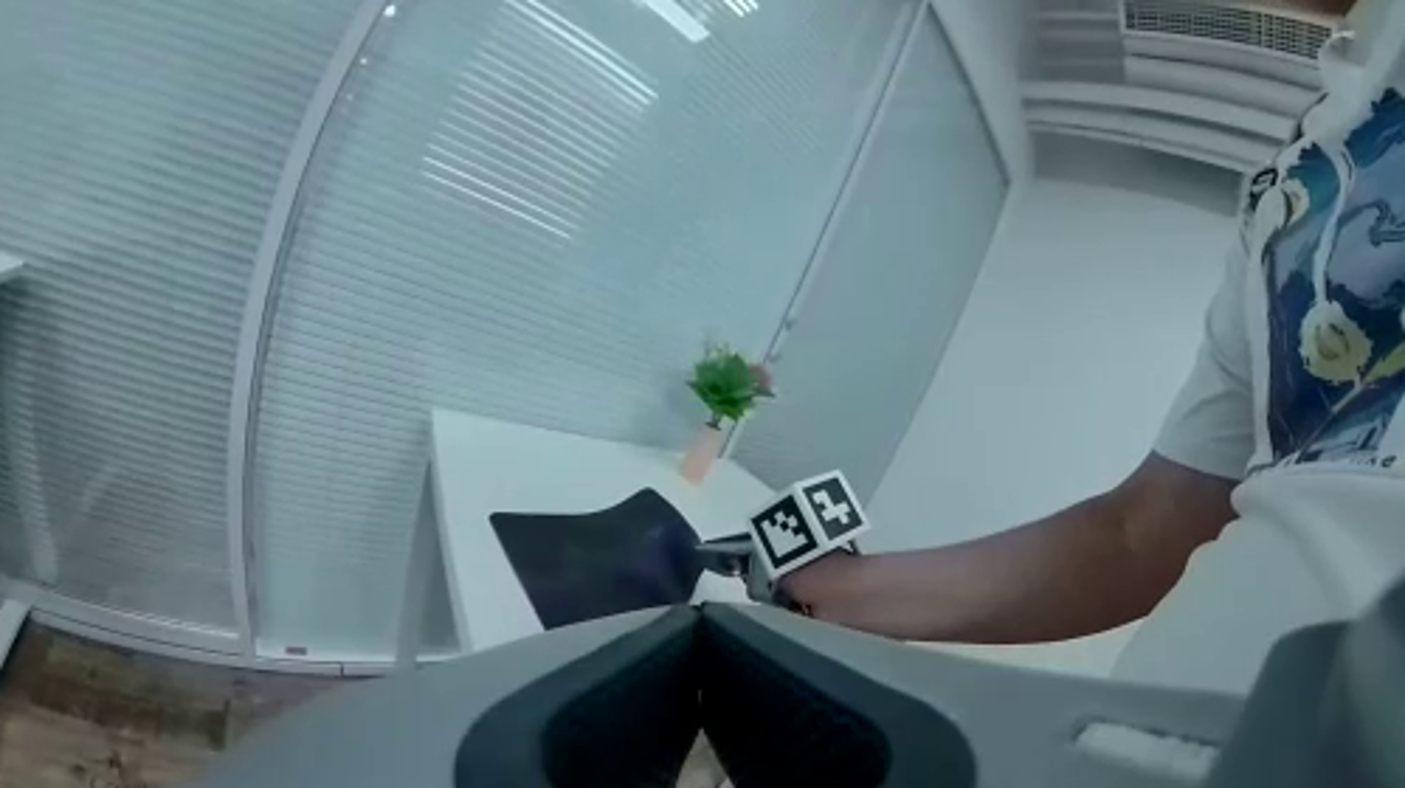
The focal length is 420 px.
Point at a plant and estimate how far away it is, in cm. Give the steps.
Pixel: (725, 378)
Edges: (712, 346), (748, 413)
Size in the image = √((748 - 712)² + (413 - 346)²) = 76 px
Physical size ≈ 16.9 cm
Distance = focal length · physical size / size in the image = 420 · 16.9 / 76 = 93.4 cm
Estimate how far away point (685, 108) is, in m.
0.806
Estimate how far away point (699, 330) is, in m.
1.031
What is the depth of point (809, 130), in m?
1.006
